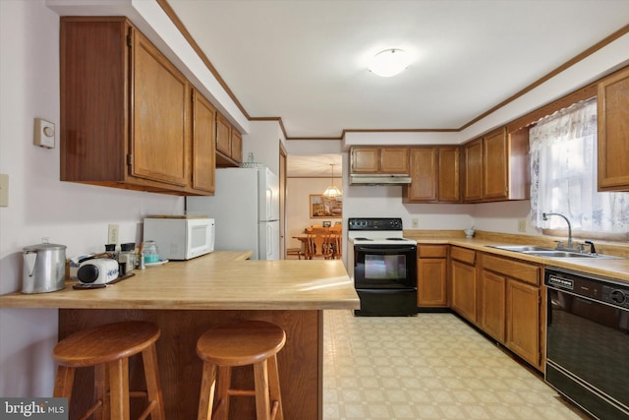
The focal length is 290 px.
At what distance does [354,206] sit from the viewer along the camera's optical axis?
13.3 feet

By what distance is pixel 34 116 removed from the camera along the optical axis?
1.23 metres

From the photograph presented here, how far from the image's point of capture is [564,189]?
2.49 m

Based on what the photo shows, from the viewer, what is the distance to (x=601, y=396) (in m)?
1.55

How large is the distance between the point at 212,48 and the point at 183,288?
1.58 metres

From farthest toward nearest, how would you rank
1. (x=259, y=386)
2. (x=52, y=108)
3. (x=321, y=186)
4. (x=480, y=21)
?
(x=321, y=186)
(x=480, y=21)
(x=52, y=108)
(x=259, y=386)

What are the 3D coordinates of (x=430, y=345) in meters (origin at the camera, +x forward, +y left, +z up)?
(2.59, -1.04, -1.21)

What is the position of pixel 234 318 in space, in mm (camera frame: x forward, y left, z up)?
(1399, 387, -523)

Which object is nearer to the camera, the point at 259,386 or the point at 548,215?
the point at 259,386

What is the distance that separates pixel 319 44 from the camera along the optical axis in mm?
1869

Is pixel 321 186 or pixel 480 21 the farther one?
pixel 321 186

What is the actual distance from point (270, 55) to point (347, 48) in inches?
20.8

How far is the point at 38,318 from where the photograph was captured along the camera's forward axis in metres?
1.23

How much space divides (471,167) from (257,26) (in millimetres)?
2977

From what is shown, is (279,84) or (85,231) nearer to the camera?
(85,231)

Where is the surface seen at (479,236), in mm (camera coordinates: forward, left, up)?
(3766, -2141, -345)

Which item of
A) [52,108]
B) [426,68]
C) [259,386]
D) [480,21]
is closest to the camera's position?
[259,386]

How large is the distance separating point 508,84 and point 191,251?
285cm

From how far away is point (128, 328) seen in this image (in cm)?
121

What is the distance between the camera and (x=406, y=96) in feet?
8.85

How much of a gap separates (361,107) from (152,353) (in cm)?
268

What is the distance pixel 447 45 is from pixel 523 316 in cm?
202

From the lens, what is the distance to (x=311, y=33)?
1.76m
